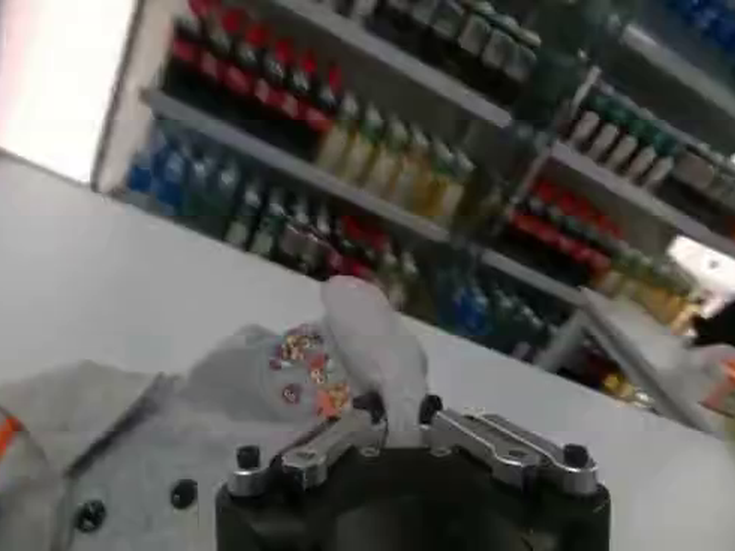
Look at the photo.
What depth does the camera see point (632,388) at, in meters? 1.790 m
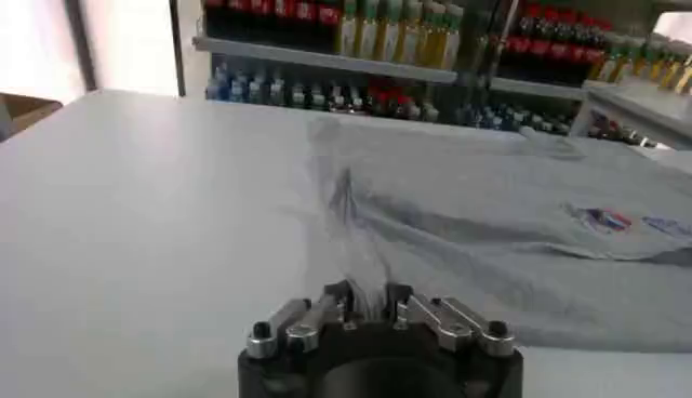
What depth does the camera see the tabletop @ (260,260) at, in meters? 0.246 m
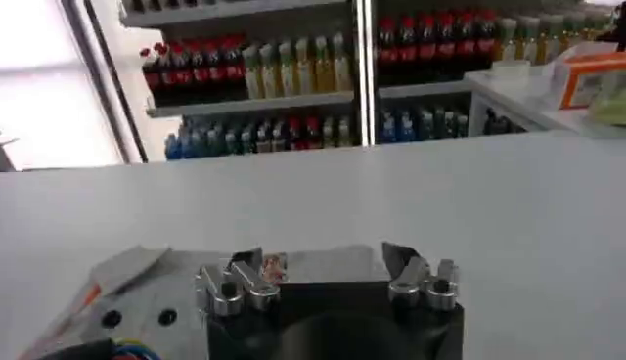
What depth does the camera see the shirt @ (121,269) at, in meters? 0.341 m
